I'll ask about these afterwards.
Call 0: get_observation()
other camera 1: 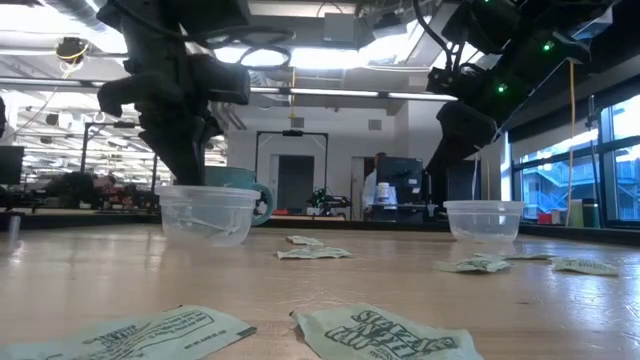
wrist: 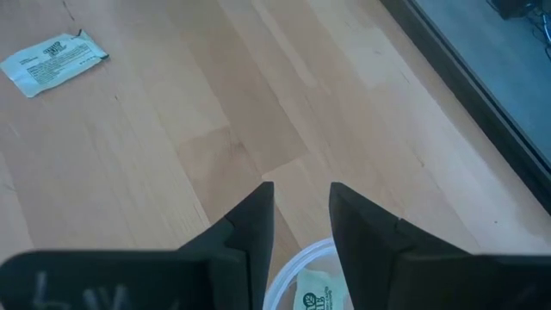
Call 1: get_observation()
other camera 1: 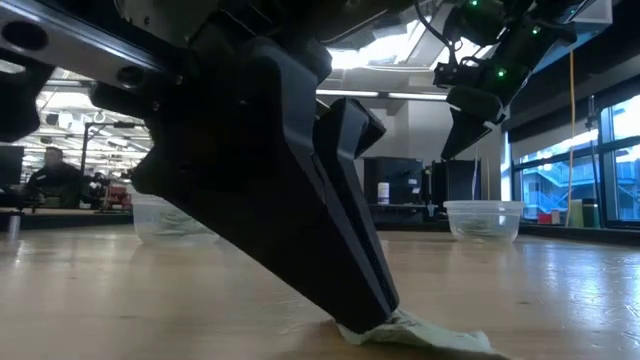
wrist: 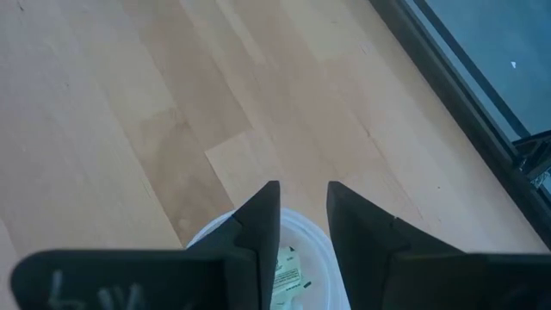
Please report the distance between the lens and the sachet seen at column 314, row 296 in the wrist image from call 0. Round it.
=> 7 inches from the camera.
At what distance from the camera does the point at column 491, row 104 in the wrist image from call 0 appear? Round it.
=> The camera is 11 inches from the point at column 491, row 104 in the wrist image from call 0.
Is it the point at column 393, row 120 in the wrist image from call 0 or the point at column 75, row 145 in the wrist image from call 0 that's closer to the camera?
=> It looks like the point at column 75, row 145 in the wrist image from call 0 is nearer.
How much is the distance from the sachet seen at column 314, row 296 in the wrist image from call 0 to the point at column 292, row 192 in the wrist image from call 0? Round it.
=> Straight line: 3 inches.
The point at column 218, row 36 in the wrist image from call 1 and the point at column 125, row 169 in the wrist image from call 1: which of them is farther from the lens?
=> It would be the point at column 218, row 36 in the wrist image from call 1.
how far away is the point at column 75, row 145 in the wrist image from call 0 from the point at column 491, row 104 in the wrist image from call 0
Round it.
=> About 15 inches apart.
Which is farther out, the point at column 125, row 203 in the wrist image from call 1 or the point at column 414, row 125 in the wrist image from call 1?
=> The farther one is the point at column 414, row 125 in the wrist image from call 1.
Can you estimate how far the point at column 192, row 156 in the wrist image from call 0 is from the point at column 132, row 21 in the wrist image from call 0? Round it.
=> 5 inches
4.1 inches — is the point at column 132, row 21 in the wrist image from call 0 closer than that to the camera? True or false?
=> false
